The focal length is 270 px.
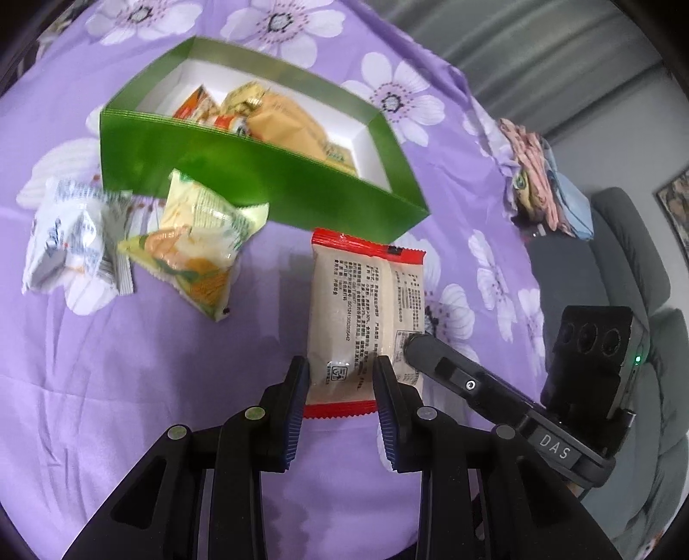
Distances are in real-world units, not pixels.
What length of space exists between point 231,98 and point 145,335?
0.763ft

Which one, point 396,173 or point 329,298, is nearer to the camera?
point 329,298

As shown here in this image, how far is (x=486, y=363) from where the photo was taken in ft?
1.07

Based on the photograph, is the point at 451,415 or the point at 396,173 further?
the point at 396,173

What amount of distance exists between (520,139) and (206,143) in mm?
873

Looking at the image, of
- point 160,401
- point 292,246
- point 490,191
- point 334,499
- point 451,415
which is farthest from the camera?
point 490,191

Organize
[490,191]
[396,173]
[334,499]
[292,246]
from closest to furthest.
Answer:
[334,499], [292,246], [396,173], [490,191]

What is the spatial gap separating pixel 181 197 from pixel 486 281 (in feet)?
1.57

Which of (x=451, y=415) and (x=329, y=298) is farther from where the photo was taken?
(x=451, y=415)

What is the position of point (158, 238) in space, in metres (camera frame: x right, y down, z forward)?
(-0.097, -0.029, 0.113)

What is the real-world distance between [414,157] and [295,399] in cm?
50.2

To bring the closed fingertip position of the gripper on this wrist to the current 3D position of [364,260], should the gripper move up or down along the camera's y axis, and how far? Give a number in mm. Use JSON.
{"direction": "up", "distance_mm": 53}

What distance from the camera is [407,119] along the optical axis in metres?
0.48

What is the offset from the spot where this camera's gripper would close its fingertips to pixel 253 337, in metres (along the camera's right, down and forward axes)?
(-0.056, -0.007, 0.030)

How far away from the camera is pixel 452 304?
32.2 centimetres

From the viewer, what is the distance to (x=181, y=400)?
117 millimetres

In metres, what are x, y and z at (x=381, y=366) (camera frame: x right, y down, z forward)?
(0.017, 0.031, 0.111)

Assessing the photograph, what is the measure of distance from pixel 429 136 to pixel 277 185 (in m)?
0.51

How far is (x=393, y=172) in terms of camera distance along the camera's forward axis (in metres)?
0.27

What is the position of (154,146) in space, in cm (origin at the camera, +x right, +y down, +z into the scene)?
(-11.2, -8.9, 11.0)

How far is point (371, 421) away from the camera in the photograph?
0.18 m

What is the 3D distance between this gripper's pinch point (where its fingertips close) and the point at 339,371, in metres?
0.008

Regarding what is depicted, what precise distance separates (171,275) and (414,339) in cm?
13.6

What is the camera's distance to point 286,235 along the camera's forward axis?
21.0 centimetres

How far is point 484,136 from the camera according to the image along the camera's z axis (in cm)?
50.7

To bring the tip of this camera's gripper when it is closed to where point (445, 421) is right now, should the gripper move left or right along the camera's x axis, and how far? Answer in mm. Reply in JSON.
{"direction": "right", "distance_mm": 33}

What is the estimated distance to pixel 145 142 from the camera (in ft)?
0.35
